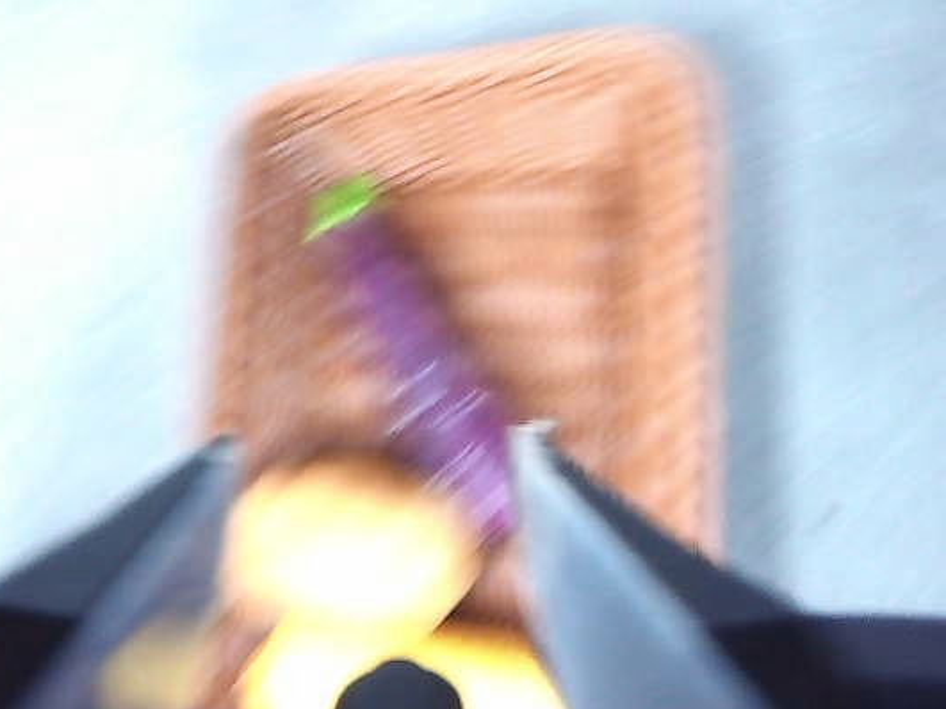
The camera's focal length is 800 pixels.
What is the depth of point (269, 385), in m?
0.332
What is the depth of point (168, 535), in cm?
9.3
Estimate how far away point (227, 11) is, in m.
0.437
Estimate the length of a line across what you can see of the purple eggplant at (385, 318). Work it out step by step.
Physical size ~ 16.2 cm
Endpoints: (313, 196), (510, 529)
Size in pixels = sqrt((510 - 313)**2 + (529 - 196)**2) = 387 px
